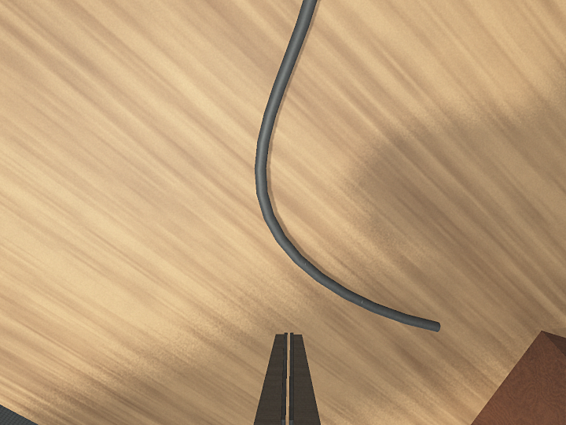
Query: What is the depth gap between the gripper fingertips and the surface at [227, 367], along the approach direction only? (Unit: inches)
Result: ~3.4 inches.
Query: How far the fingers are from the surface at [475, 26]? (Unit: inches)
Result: ~6.6 inches.
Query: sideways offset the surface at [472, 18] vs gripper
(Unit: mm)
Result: Right 84 millimeters.
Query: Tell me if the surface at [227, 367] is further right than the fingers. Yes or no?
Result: No.
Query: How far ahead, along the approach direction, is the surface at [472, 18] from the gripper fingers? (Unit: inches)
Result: ~3.6 inches.
